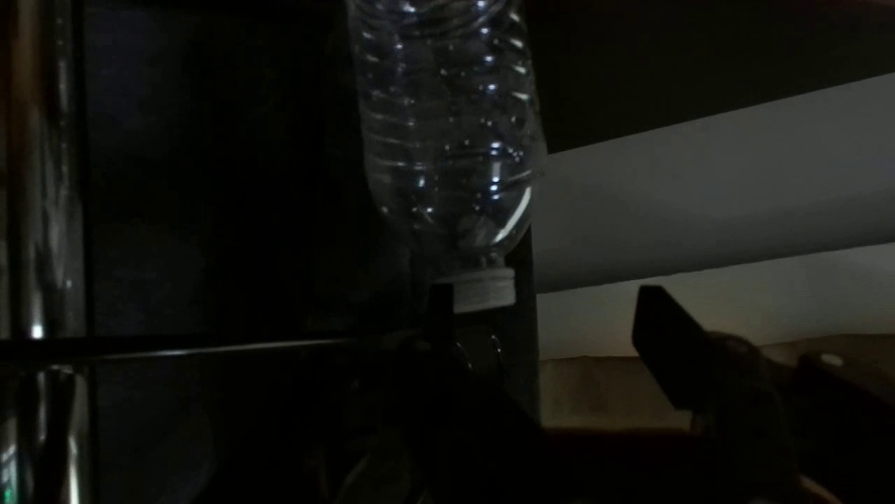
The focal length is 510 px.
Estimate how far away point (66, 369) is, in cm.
11.4
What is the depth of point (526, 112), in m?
0.179
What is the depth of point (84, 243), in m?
0.127
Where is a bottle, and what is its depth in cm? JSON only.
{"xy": [455, 151], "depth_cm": 18.0}
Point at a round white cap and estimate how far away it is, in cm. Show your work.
Pixel: (483, 285)
Opposite edges: (474, 270), (480, 310)
Size in the image = √((480 - 474)² + (310 - 270)²) = 40 px
Physical size ≈ 1.4 cm
Depth = focal length × physical size / size in the image = 510 × 1.4 / 40 = 17.9 cm
